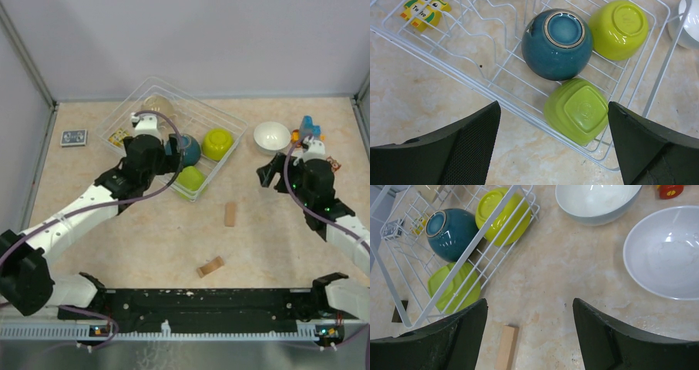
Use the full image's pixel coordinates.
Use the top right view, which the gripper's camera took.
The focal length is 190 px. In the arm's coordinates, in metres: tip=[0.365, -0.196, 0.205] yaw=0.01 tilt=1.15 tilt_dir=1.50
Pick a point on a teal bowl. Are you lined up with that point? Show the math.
Teal bowl: pixel (557, 44)
Spot straight below the gripper: (535, 121)
Error right in the image ≈ 0.019 m
Error up in the image ≈ 0.101 m
Image right, in the arm's axes = (cos(yaw), sin(yaw)) = (cos(0.01), sin(0.01)) = (1.000, 0.010)
Image up, in the arm's axes = (-sin(yaw), cos(yaw)) = (-0.010, 1.000)
Move = error right × image right + error up × image up = 0.019 × (1.000, 0.010) + 0.101 × (-0.010, 1.000) = (0.018, 0.101) m
Target = tip + move = (0.365, -0.196) + (0.018, 0.101) = (0.383, -0.095) m
Distance to move = √(0.018² + 0.101²) = 0.103 m
Lined up (within 0.02 m)? 0.103 ≥ 0.02, so no
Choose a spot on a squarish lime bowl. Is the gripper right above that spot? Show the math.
Squarish lime bowl: pixel (577, 110)
Spot straight below the gripper: (535, 121)
Error right in the image ≈ 0.053 m
Error up in the image ≈ 0.012 m
Image right, in the arm's axes = (cos(yaw), sin(yaw)) = (cos(0.01), sin(0.01)) = (1.000, 0.010)
Image up, in the arm's axes = (-sin(yaw), cos(yaw)) = (-0.010, 1.000)
Move = error right × image right + error up × image up = 0.053 × (1.000, 0.010) + 0.012 × (-0.010, 1.000) = (0.053, 0.013) m
Target = tip + move = (0.365, -0.196) + (0.053, 0.013) = (0.418, -0.183) m
Distance to move = √(0.053² + 0.013²) = 0.055 m
Lined up (within 0.02 m)? 0.055 ≥ 0.02, so no
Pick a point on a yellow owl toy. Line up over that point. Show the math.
Yellow owl toy: pixel (423, 9)
Spot straight below the gripper: (535, 121)
Error right in the image ≈ -0.203 m
Error up in the image ≈ 0.186 m
Image right, in the arm's axes = (cos(yaw), sin(yaw)) = (cos(0.01), sin(0.01)) = (1.000, 0.010)
Image up, in the arm's axes = (-sin(yaw), cos(yaw)) = (-0.010, 1.000)
Move = error right × image right + error up × image up = -0.203 × (1.000, 0.010) + 0.186 × (-0.010, 1.000) = (-0.205, 0.184) m
Target = tip + move = (0.365, -0.196) + (-0.205, 0.184) = (0.160, -0.012) m
Distance to move = √((-0.205)² + 0.184²) = 0.275 m
Lined up before the move (within 0.02 m)? 0.275 ≥ 0.02, so no
